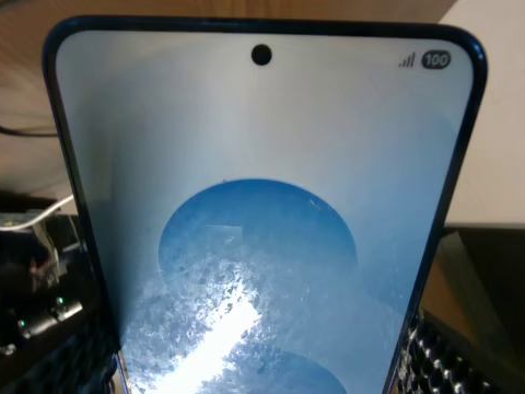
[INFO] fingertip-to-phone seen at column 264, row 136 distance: 2.1 inches.
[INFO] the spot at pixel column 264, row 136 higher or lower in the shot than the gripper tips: Higher.
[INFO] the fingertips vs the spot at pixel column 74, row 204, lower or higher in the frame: Lower.
